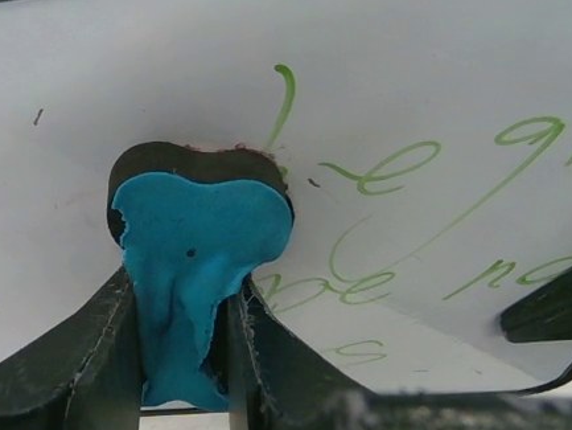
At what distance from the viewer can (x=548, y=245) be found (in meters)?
0.163

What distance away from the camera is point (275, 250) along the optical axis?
0.396 ft

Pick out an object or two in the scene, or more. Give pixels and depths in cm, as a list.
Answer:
- soft blue eraser (201, 238): 11.7 cm

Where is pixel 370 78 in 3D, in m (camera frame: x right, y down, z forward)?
(0.016, -0.027, 0.116)

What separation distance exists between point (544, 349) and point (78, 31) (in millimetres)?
189

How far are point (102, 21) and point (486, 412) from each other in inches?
3.74

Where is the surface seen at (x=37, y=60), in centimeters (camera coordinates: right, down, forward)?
(-4.9, -3.0, 10.7)

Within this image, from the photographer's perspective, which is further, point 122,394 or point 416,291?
point 416,291

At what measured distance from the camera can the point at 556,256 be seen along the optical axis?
16.8cm

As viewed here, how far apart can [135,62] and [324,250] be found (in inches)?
2.87

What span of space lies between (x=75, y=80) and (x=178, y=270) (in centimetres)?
4.5

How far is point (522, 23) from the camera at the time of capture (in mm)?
109

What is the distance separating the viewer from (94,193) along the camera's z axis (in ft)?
0.441

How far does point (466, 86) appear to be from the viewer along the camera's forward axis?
11.8 cm

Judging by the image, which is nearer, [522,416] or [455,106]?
[522,416]

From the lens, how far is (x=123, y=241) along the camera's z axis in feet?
0.380

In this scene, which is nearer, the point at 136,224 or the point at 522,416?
the point at 522,416

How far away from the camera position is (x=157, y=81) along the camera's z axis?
113mm
